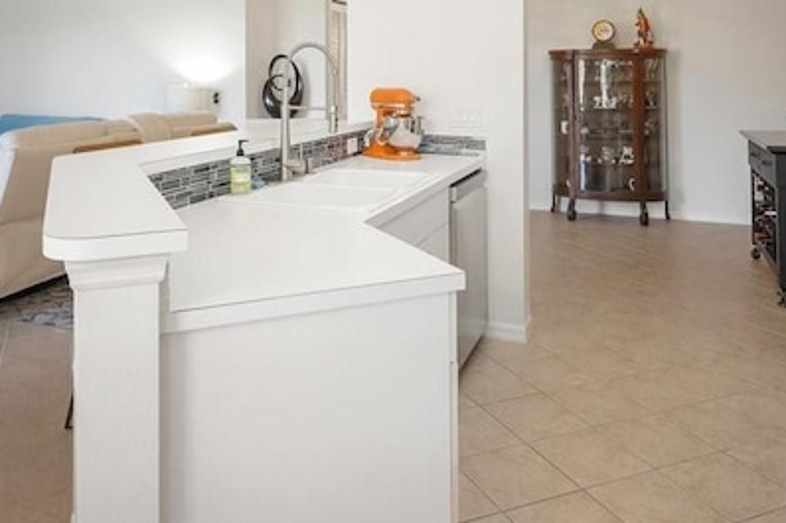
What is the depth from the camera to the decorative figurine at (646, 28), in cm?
656.8
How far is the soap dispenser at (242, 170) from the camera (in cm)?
248.8
